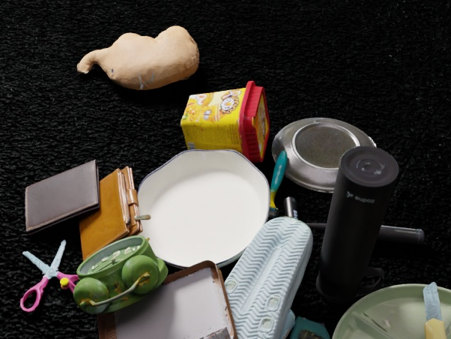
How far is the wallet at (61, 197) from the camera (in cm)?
103.9
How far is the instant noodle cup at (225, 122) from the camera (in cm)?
112.1
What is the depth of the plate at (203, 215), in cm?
100.9
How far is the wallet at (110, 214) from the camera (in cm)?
100.5
